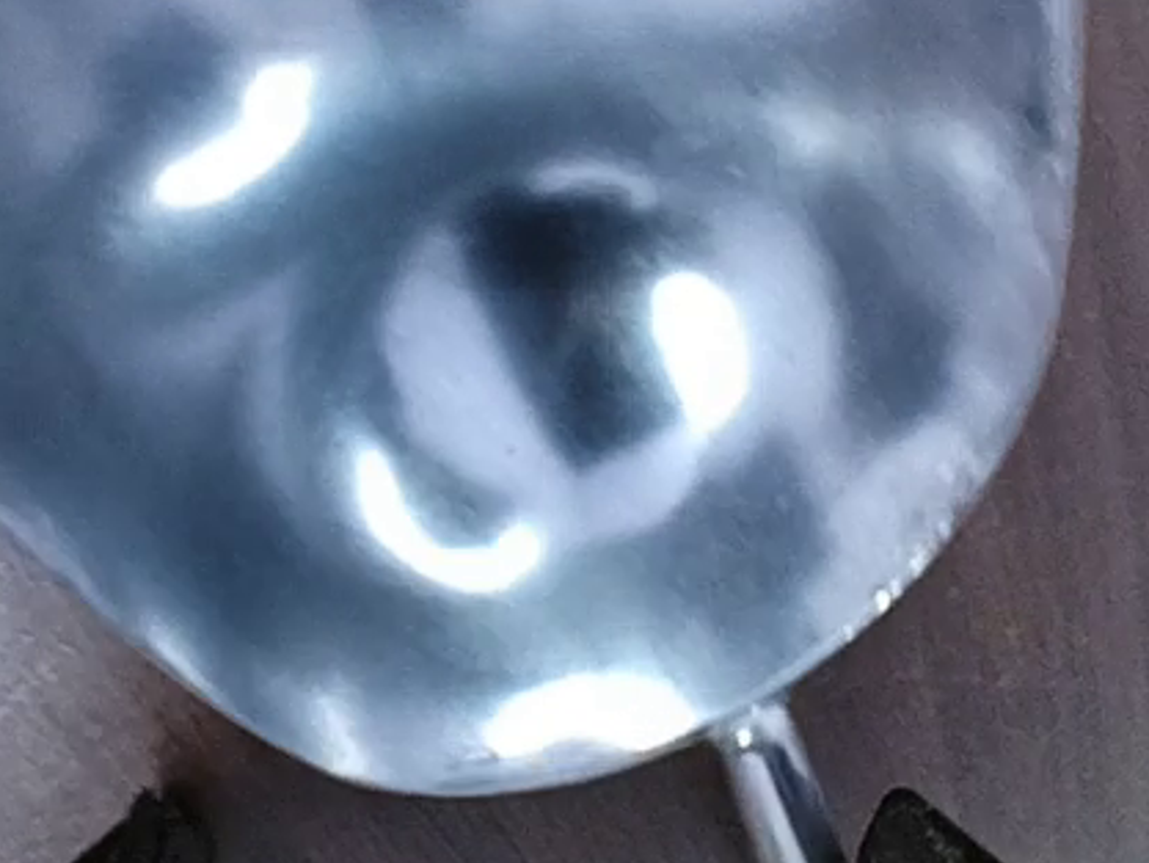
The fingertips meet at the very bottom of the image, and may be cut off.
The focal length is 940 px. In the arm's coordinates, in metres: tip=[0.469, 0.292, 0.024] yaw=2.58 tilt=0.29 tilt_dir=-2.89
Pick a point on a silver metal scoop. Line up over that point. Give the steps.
Silver metal scoop: pixel (433, 175)
Spot straight below the gripper: (513, 812)
Error right in the image ≈ -0.006 m
Error up in the image ≈ 0.071 m
Image right, in the arm's axes = (cos(yaw), sin(yaw)) = (cos(2.58), sin(2.58)) = (-0.846, 0.533)
Image up, in the arm's axes = (-sin(yaw), cos(yaw)) = (-0.533, -0.846)
Move = error right × image right + error up × image up = -0.006 × (-0.846, 0.533) + 0.071 × (-0.533, -0.846) = (-0.033, -0.063) m
Target = tip + move = (0.469, 0.292) + (-0.033, -0.063) = (0.436, 0.229) m
Distance to move = √((-0.033)² + (-0.063)²) = 0.071 m
Lined up to begin with (within 0.02 m)? 0.071 ≥ 0.02, so no
